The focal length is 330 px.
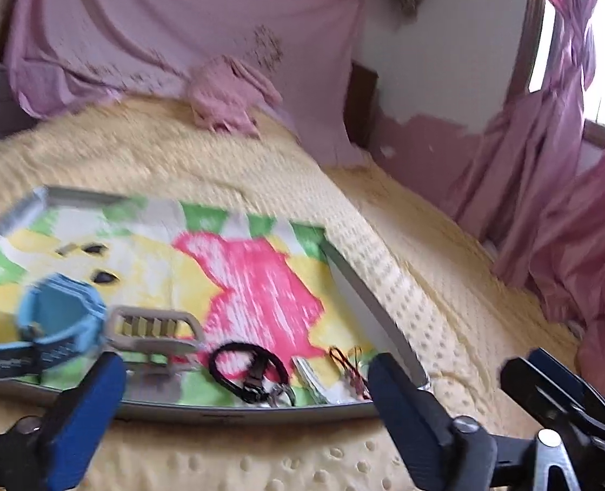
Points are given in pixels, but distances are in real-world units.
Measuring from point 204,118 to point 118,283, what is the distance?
35.92 inches

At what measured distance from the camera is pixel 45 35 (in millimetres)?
793

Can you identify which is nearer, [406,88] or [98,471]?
[98,471]

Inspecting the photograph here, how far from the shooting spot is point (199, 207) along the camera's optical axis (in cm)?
35.8

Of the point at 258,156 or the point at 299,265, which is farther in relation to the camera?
the point at 258,156

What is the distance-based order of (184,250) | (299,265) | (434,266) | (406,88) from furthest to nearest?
1. (406,88)
2. (434,266)
3. (299,265)
4. (184,250)

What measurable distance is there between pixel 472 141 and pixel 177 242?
1.224m

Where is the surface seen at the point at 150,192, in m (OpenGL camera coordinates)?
(-0.207, 0.076, -0.422)

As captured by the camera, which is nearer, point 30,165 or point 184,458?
point 184,458

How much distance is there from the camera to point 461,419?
7.2cm

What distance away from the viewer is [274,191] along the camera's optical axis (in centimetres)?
61.5

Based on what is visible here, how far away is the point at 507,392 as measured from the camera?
131 millimetres

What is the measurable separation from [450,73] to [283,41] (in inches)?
31.81

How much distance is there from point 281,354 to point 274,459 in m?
0.093

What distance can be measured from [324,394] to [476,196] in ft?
3.323

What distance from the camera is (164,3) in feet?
3.657

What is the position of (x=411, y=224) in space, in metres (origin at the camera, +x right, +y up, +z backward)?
(0.343, 0.068, -1.004)

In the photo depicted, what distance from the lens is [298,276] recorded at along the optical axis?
1.210ft

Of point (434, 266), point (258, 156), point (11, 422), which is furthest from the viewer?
point (258, 156)

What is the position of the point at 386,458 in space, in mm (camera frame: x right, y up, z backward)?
(62, -140, -186)

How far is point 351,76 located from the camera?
1.623 m

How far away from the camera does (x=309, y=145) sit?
1.417 m

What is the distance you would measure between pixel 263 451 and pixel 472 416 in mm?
207
